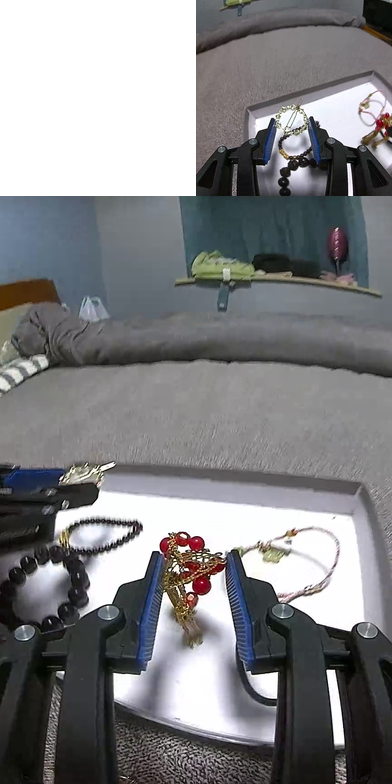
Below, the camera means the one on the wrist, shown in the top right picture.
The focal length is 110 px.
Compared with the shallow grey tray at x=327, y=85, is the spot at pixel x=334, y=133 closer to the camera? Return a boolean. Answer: True
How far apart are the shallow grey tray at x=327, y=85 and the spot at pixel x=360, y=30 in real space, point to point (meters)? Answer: Roughly 0.793 m
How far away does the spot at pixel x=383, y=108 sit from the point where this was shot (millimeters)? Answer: Roughly 171 mm
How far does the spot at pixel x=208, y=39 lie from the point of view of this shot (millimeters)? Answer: Roughly 444 mm
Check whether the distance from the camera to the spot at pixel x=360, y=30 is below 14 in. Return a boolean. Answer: False
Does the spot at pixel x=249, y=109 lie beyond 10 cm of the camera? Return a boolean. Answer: True
